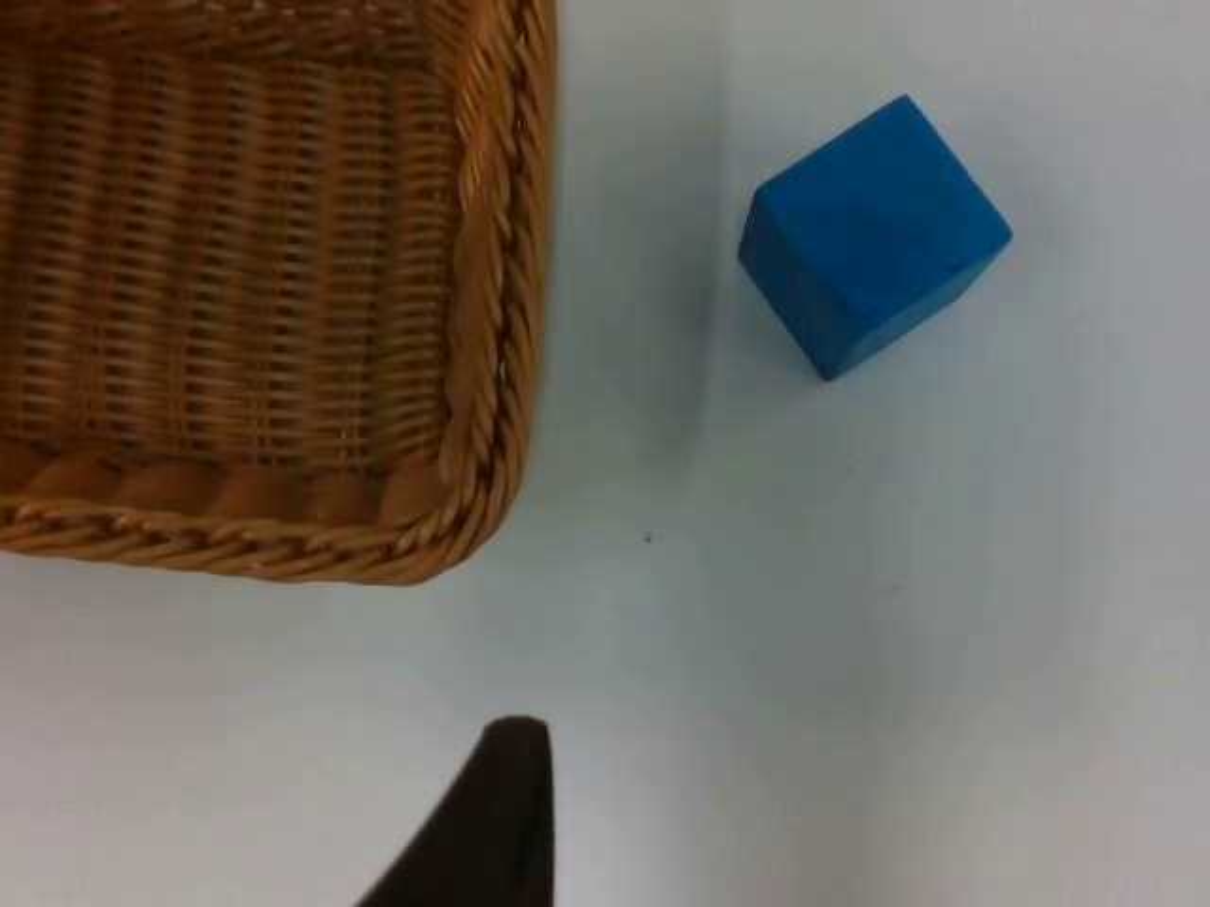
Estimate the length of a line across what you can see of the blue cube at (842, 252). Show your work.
Real size ≈ 6.7 cm
Opposite edges: (768, 302), (967, 170)
Apparent size = √((967 - 768)² + (302 - 170)²) = 239 px
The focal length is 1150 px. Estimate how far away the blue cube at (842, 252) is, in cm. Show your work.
Distance = focal length × real size / apparent size = 1150 × 6.7 / 239 = 32.2 cm
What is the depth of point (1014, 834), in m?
0.33
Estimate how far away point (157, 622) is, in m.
0.34
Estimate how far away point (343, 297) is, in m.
0.34
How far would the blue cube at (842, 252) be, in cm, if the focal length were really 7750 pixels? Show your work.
Distance = focal length × real size / apparent size = 7750 × 6.7 / 239 = 217.3 cm
